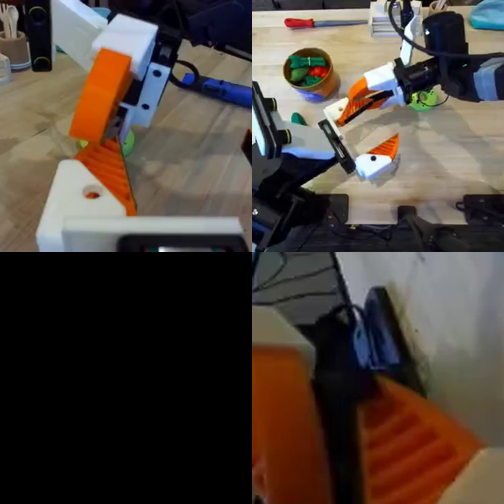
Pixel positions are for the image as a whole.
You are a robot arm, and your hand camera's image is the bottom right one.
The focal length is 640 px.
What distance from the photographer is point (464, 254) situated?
0.399m

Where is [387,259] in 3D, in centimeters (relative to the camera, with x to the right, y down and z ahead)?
(0.7, -9.3, 51.2)

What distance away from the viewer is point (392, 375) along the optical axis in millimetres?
479

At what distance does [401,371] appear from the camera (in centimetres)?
47.4

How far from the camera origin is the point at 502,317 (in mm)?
365

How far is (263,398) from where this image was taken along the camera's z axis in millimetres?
151

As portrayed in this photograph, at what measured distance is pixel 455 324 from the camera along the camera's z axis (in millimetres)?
414

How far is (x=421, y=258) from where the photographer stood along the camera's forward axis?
0.457m

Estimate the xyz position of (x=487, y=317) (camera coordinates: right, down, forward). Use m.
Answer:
(0.060, -0.035, 0.380)

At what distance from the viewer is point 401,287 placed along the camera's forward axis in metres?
0.489

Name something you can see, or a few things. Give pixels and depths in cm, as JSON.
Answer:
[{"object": "orange ribbed wedge", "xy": [273, 441], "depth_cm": 15.7}]
